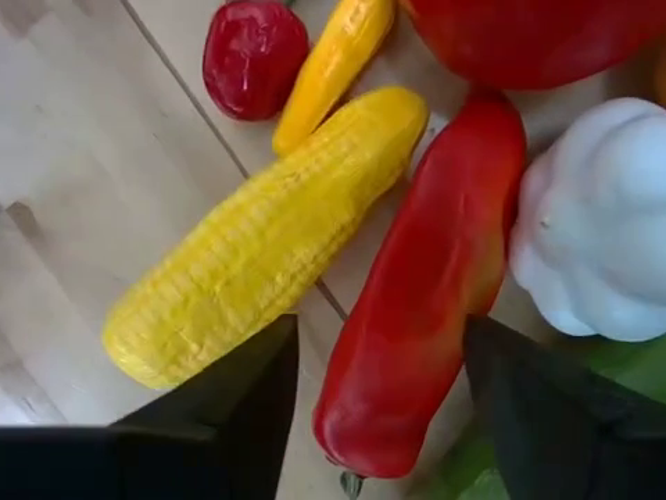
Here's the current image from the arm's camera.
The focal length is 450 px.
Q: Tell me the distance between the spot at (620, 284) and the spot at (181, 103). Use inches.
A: 5.7 inches.
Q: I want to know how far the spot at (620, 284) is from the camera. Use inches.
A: 3.9 inches.
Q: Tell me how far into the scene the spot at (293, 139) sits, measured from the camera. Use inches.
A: 5.4 inches.
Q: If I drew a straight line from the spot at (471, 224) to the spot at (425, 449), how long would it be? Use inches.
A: 3.4 inches.
